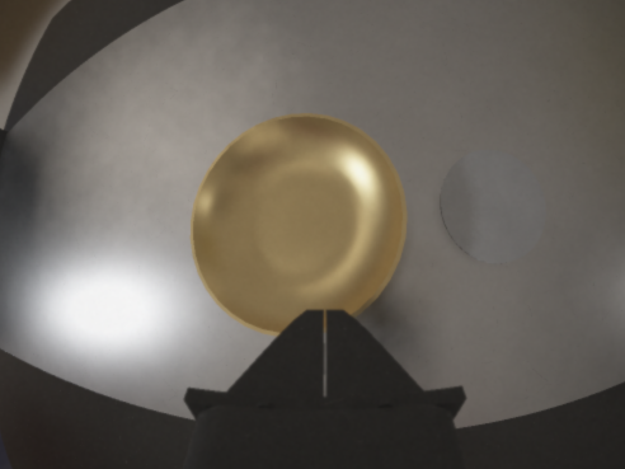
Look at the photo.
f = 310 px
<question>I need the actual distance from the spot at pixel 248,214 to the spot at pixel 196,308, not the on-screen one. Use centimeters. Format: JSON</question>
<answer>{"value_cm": 9.7}</answer>
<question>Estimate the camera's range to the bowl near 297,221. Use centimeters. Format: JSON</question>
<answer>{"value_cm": 23.6}</answer>
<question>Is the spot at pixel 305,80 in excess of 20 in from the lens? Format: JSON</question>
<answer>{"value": false}</answer>
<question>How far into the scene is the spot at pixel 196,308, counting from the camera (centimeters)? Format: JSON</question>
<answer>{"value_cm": 25.4}</answer>
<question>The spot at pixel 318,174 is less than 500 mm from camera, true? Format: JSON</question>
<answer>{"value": true}</answer>
